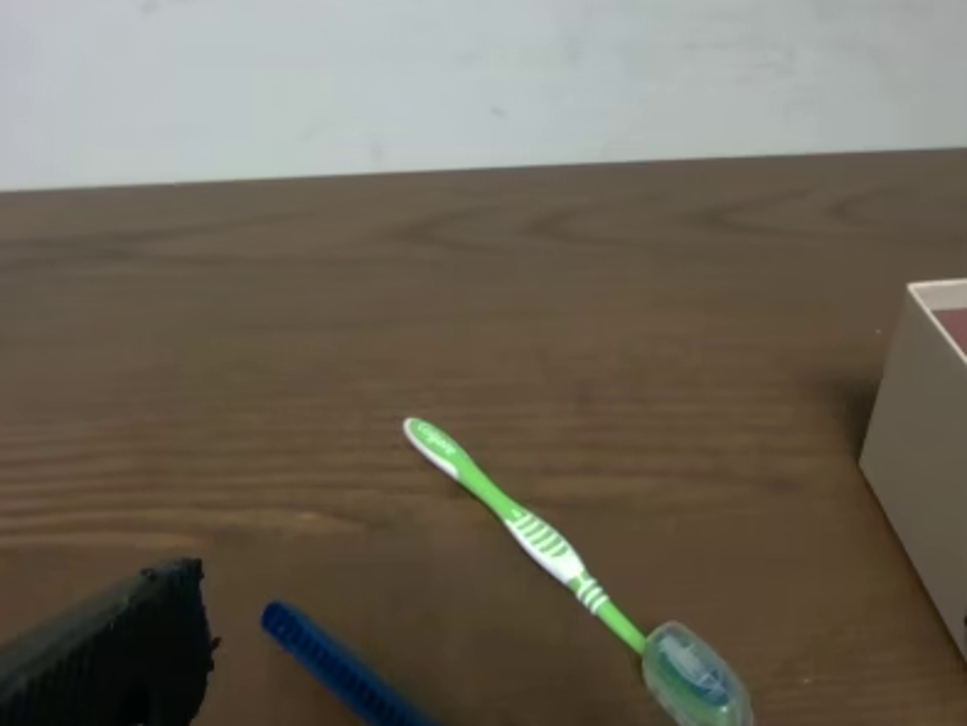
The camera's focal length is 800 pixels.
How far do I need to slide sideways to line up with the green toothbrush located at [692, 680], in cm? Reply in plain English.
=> Relative to the jaws, the side-to-side position of the green toothbrush located at [692, 680] is 3.6 centimetres to the right.
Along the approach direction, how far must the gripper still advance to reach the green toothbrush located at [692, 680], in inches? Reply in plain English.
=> Along where the gripper points, the separation between its tips and the green toothbrush located at [692, 680] is 3.7 inches.
